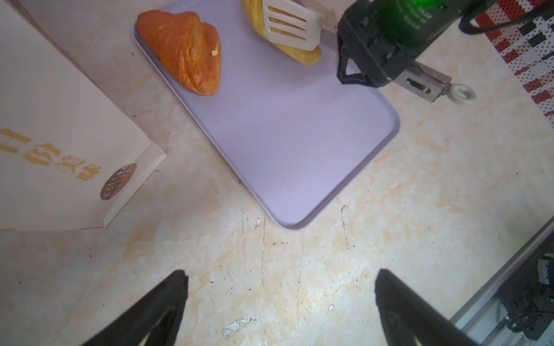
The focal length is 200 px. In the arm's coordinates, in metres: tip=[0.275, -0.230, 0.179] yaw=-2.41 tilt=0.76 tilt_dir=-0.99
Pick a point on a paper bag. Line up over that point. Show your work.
Paper bag: at (54, 119)
Going straight down, the gripper lands at: (261, 250)
Error right in the picture ≈ -0.144 m
Error up in the picture ≈ 0.089 m
Picture right, in the arm's axes = (cos(yaw), sin(yaw)) = (cos(-2.41), sin(-2.41)) = (-0.744, -0.668)
Picture up, in the arm's axes = (-sin(yaw), cos(yaw)) = (0.668, -0.744)
Move = error right × picture right + error up × picture up = -0.144 × (-0.744, -0.668) + 0.089 × (0.668, -0.744) = (0.167, 0.030) m
New position = tip + move = (0.275, -0.230) + (0.167, 0.030) = (0.442, -0.200) m
Length of the move = √(0.167² + 0.030²) = 0.170 m
Lined up already (within 0.02 m)? 0.170 ≥ 0.02, so no
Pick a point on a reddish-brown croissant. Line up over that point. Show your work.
Reddish-brown croissant: at (185, 51)
Going straight down, the gripper lands at: (261, 250)
Error right in the picture ≈ -0.108 m
Error up in the picture ≈ 0.236 m
Picture right, in the arm's axes = (cos(yaw), sin(yaw)) = (cos(-2.41), sin(-2.41)) = (-0.744, -0.668)
Picture up, in the arm's axes = (-sin(yaw), cos(yaw)) = (0.668, -0.744)
Move = error right × picture right + error up × picture up = -0.108 × (-0.744, -0.668) + 0.236 × (0.668, -0.744) = (0.238, -0.103) m
New position = tip + move = (0.275, -0.230) + (0.238, -0.103) = (0.513, -0.333) m
Length of the move = √(0.238² + (-0.103)²) = 0.259 m
Lined up already (within 0.02 m)? 0.259 ≥ 0.02, so no
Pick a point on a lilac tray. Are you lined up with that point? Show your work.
Lilac tray: at (285, 135)
Going straight down, the gripper lands at: (261, 250)
Error right in the picture ≈ 0.032 m
Error up in the picture ≈ 0.153 m
Picture right, in the arm's axes = (cos(yaw), sin(yaw)) = (cos(-2.41), sin(-2.41)) = (-0.744, -0.668)
Picture up, in the arm's axes = (-sin(yaw), cos(yaw)) = (0.668, -0.744)
Move = error right × picture right + error up × picture up = 0.032 × (-0.744, -0.668) + 0.153 × (0.668, -0.744) = (0.078, -0.135) m
New position = tip + move = (0.275, -0.230) + (0.078, -0.135) = (0.353, -0.365) m
Length of the move = √(0.078² + (-0.135)²) = 0.156 m
Lined up (within 0.02 m)? 0.156 ≥ 0.02, so no
